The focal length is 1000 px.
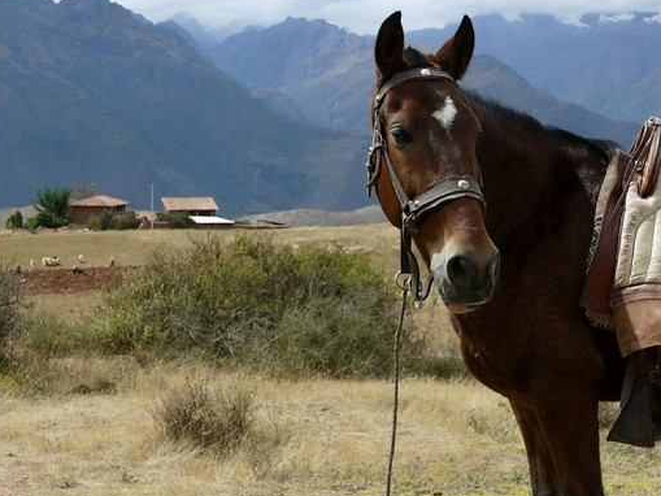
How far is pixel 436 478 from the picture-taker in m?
7.40

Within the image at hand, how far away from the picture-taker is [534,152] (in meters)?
3.93

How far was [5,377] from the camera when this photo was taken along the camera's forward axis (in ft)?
37.7

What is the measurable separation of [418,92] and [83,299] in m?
20.9

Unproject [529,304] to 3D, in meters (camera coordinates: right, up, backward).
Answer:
(0.76, -0.22, -3.73)

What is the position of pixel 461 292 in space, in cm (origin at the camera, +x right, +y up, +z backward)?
(44, -15, -331)

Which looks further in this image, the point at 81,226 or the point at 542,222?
the point at 81,226

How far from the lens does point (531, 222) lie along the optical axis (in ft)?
12.6

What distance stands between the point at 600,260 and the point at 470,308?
596mm

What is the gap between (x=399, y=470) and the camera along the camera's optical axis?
7.60 m

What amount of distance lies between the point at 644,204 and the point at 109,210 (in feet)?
191

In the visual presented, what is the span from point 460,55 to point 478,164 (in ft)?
1.52

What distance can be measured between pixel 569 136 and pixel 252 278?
9869 mm

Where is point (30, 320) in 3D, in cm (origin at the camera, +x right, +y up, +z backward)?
(-410, -99, -1449)

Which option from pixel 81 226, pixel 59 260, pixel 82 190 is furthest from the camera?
pixel 82 190

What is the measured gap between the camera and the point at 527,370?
375 cm

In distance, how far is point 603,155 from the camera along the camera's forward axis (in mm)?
4105

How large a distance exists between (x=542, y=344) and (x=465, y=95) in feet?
3.36

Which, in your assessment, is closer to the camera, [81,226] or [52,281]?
[52,281]

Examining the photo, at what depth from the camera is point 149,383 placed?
11264mm

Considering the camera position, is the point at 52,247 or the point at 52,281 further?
the point at 52,247

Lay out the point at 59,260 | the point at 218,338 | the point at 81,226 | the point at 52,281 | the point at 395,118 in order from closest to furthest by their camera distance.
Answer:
the point at 395,118 < the point at 218,338 < the point at 52,281 < the point at 59,260 < the point at 81,226

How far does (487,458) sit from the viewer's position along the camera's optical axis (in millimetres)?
7934
